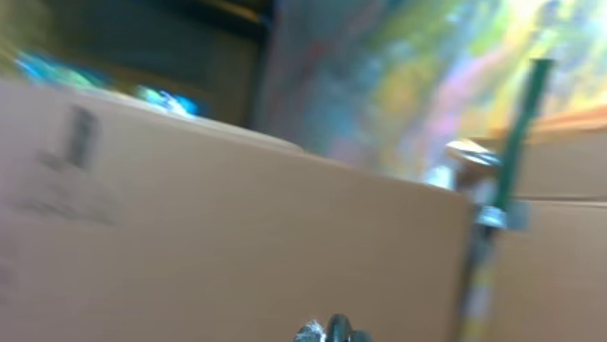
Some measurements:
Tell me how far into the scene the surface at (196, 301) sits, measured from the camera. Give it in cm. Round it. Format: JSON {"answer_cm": 58}
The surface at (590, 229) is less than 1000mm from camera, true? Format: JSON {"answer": true}
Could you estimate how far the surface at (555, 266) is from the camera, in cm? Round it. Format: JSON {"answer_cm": 64}
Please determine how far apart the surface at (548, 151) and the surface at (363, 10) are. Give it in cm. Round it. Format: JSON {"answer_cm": 93}
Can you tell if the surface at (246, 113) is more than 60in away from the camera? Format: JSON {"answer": true}
